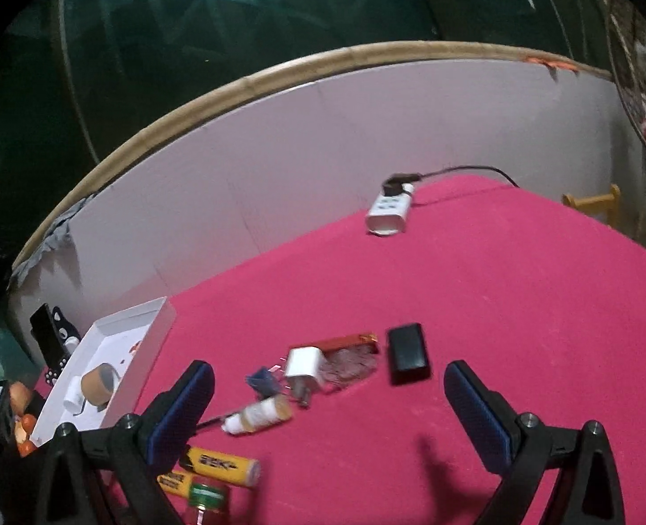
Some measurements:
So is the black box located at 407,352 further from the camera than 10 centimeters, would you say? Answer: yes
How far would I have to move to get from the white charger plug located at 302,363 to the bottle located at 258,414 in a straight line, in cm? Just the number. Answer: 5.5
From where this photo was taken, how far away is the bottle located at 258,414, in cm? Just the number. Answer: 18.2
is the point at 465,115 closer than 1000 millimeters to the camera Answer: yes
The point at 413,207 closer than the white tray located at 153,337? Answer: no
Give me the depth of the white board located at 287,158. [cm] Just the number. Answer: 42.2
